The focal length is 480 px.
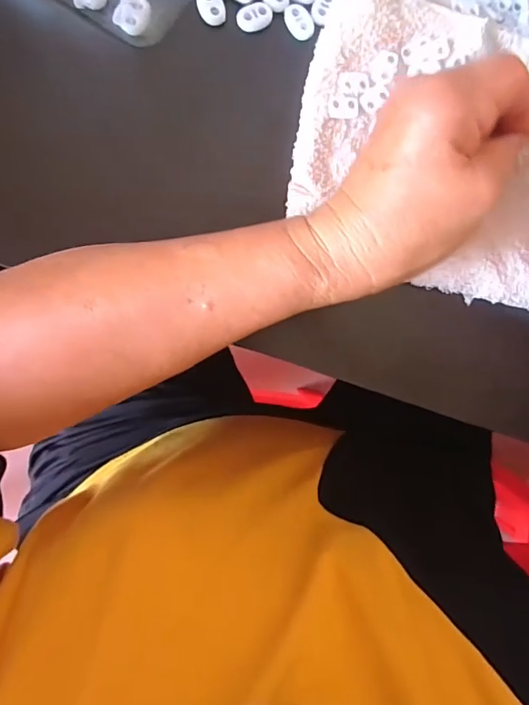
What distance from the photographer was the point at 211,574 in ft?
0.714

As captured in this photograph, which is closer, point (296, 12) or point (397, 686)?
point (397, 686)

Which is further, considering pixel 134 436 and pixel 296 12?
pixel 134 436

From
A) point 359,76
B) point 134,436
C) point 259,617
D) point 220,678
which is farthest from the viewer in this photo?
point 134,436

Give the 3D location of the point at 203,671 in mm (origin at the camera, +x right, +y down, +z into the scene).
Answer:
(-21, 107, 184)

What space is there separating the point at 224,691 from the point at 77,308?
0.151m

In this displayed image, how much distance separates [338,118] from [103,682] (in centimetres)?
27.7

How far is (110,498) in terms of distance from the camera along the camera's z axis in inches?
10.66

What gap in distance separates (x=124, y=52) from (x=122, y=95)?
24 mm

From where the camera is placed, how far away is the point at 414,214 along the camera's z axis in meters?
0.191

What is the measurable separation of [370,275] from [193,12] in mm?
202

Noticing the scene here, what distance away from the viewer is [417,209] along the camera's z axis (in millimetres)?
190

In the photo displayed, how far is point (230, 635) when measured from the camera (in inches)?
7.80

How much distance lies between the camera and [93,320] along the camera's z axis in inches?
8.24

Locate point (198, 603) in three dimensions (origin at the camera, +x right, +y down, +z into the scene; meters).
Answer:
(-0.026, 0.095, 0.204)

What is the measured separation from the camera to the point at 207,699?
0.584ft

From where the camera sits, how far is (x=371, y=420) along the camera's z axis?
0.557 meters

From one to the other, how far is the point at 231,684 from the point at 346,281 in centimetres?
15.4

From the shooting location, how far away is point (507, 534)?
104.0 centimetres

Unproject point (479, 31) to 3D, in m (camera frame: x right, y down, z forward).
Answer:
(0.129, -0.193, 0.264)

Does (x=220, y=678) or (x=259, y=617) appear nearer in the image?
(x=220, y=678)

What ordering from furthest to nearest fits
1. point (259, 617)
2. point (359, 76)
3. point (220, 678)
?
point (359, 76), point (259, 617), point (220, 678)

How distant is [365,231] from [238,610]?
0.528 feet
